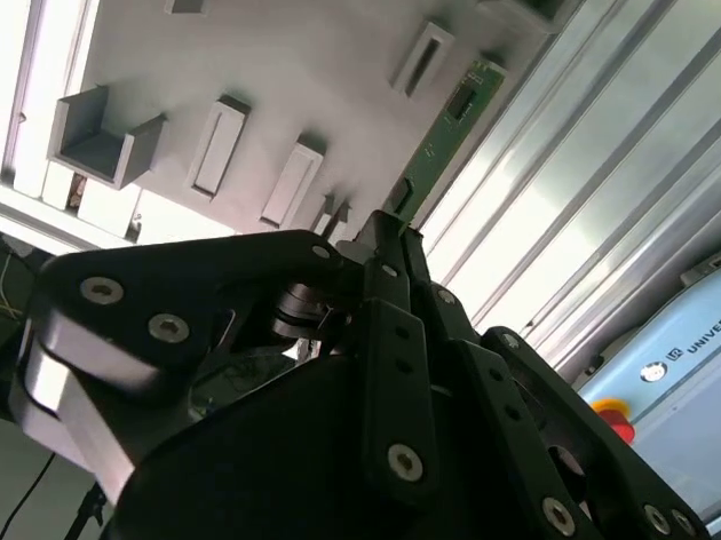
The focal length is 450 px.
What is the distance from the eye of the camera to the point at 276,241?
10.8 cm

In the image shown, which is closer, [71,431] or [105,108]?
[71,431]

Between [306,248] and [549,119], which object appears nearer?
[306,248]

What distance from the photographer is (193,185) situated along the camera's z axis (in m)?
0.27

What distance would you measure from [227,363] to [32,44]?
0.833ft

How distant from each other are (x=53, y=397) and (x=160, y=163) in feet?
0.73

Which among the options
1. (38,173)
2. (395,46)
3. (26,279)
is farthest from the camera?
(26,279)

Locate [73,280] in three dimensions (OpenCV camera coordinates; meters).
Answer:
(-0.045, 0.002, 0.071)

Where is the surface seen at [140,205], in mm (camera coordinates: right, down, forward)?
(-142, -42, 290)

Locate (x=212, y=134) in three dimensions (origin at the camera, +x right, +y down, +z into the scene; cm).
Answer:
(-8.2, -7.5, 25.0)

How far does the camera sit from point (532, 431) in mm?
81

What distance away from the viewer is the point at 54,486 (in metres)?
1.38

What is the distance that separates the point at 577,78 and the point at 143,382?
26.9cm

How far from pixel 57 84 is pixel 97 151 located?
5.0cm

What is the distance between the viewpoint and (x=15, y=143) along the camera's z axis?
270 mm

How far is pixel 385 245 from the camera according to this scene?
0.14 meters

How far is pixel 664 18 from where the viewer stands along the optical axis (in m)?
0.23

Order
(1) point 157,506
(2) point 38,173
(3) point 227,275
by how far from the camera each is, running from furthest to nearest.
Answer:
(2) point 38,173 > (3) point 227,275 > (1) point 157,506

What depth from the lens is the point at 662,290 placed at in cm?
31.9

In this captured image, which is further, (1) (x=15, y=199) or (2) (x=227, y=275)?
(1) (x=15, y=199)

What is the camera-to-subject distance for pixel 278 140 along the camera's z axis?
0.26 m

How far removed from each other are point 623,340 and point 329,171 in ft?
0.78

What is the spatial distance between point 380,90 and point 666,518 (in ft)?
0.73
